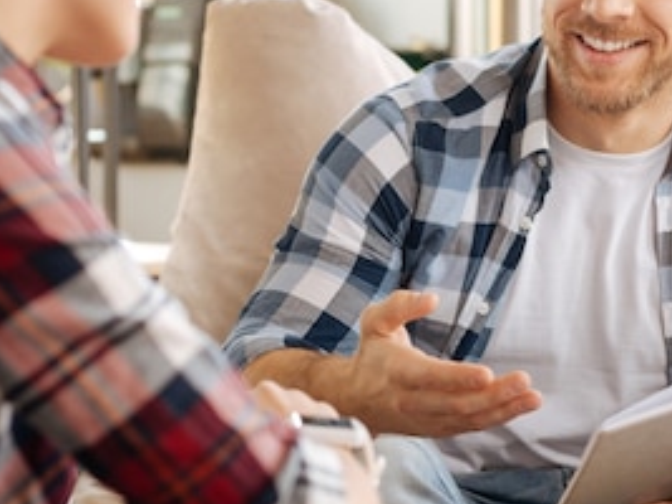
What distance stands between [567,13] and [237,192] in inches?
19.4

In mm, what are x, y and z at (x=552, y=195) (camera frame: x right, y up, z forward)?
(228, 60, 2075)

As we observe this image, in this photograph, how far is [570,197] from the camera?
208 cm

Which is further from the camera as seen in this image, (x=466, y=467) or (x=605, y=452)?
(x=466, y=467)

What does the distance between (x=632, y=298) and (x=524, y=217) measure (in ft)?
0.46

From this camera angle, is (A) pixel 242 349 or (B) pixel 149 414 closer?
(B) pixel 149 414

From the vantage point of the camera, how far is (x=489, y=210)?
81.6 inches

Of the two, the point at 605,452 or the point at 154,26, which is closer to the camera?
the point at 605,452

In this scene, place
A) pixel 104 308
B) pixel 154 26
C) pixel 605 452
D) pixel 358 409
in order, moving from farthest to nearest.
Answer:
1. pixel 154 26
2. pixel 358 409
3. pixel 605 452
4. pixel 104 308

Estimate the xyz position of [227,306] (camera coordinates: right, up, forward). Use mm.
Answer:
(-126, -63, 2306)

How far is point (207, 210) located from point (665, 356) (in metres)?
0.62

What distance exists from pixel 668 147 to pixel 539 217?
0.54ft

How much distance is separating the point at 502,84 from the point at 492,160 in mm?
99

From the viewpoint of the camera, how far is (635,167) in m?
2.09

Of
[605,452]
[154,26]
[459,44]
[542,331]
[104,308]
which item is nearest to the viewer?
[104,308]

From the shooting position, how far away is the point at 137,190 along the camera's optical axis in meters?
5.25

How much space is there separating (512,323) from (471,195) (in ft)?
0.47

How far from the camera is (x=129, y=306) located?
3.05 ft

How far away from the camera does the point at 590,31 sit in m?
2.06

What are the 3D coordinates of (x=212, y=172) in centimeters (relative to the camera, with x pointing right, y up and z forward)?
(-15, 10, 239)

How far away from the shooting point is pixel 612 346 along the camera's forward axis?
2.02 metres

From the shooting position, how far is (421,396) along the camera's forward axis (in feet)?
5.21

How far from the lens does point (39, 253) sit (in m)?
0.91
